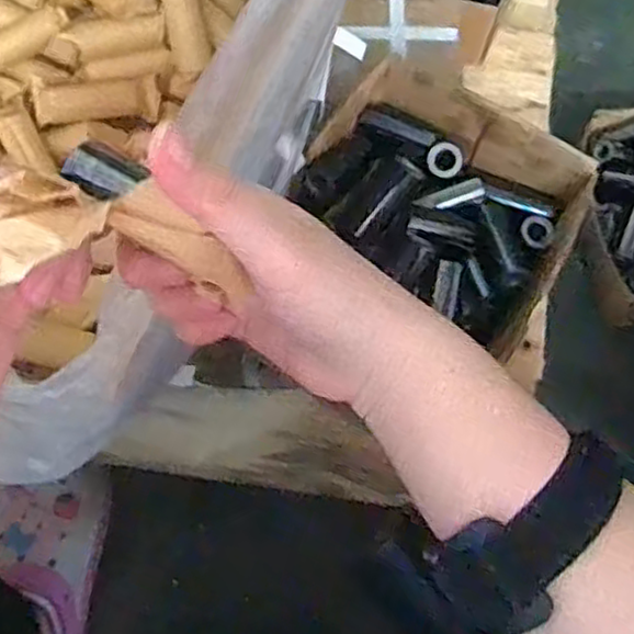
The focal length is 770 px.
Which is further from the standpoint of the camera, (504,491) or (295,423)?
(295,423)

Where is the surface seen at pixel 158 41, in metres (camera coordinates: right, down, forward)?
(-0.103, -0.179, 0.485)

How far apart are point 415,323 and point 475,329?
0.774 ft

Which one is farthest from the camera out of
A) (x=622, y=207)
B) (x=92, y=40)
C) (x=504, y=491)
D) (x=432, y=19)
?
(x=622, y=207)

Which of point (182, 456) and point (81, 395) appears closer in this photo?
point (81, 395)

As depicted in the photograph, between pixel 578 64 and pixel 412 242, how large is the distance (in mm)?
527

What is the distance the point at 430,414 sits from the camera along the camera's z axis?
258 millimetres

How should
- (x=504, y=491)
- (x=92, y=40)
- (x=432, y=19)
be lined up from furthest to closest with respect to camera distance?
(x=432, y=19) → (x=92, y=40) → (x=504, y=491)

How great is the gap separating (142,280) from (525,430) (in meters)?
0.143

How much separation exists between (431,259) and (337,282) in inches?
8.65

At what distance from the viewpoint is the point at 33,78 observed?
48.9cm

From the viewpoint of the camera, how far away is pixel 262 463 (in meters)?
0.603

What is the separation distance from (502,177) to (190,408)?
0.302 meters

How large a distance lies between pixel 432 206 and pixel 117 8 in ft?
0.778

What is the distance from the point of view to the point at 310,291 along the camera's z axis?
0.769 ft

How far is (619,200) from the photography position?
28.86 inches

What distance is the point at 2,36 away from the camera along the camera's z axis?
0.471 meters

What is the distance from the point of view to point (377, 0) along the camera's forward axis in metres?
0.589

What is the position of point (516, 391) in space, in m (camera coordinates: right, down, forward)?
(0.066, 0.024, 0.258)

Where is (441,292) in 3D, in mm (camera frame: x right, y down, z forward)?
(72, -15, 447)

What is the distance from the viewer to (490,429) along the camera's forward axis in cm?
25.3

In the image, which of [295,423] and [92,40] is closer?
[92,40]

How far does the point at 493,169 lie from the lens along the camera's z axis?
50.0 centimetres
